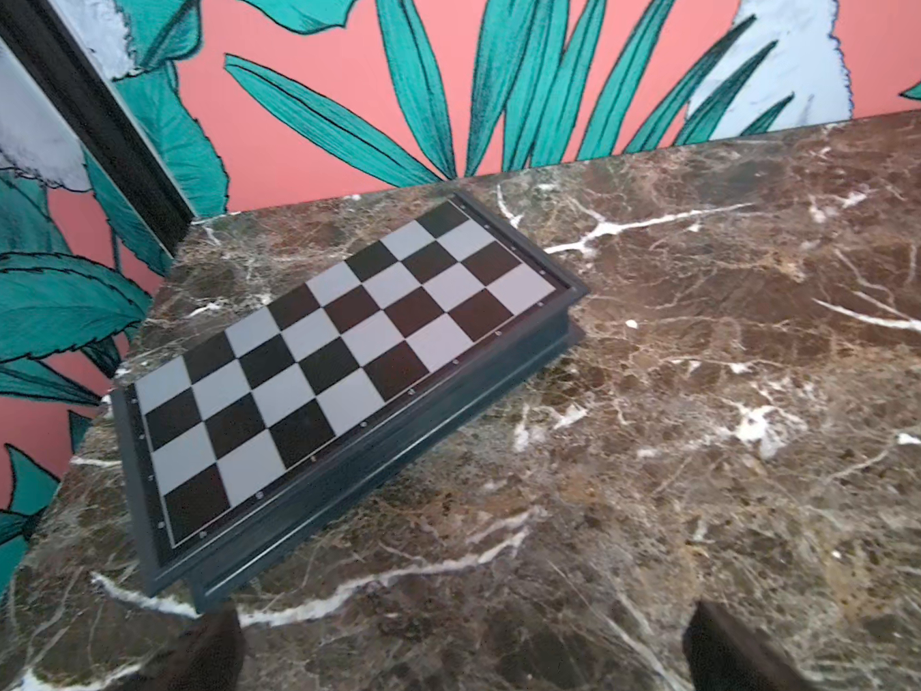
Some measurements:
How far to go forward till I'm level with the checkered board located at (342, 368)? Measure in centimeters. 16.5
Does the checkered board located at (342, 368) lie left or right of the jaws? left
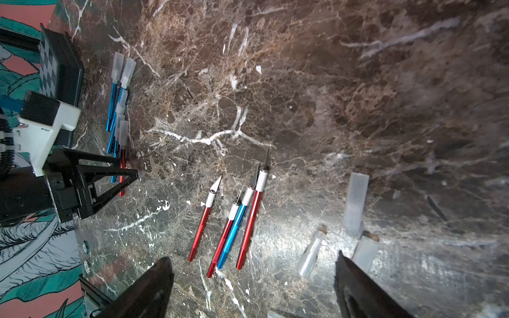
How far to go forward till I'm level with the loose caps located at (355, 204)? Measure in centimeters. 4.3
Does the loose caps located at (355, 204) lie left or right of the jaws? right
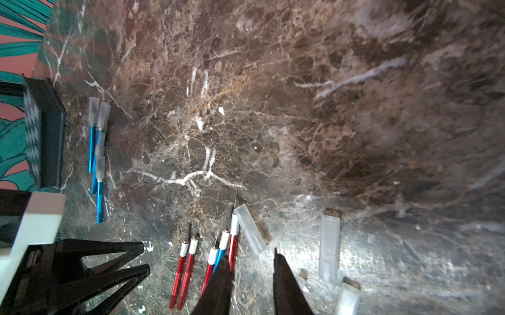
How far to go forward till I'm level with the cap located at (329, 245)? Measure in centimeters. 2.3
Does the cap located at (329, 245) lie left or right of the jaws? right
